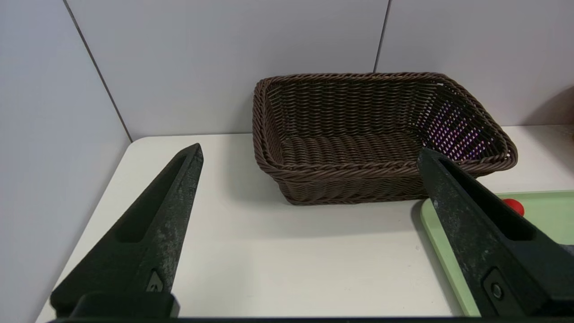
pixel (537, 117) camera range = 20 in
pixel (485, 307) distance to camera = 3 in
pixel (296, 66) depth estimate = 17 in
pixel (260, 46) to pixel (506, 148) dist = 13 in
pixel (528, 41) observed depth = 16 in
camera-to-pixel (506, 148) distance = 13 in
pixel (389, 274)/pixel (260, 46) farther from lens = Pixel (260, 46)
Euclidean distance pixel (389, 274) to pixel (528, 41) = 15 in
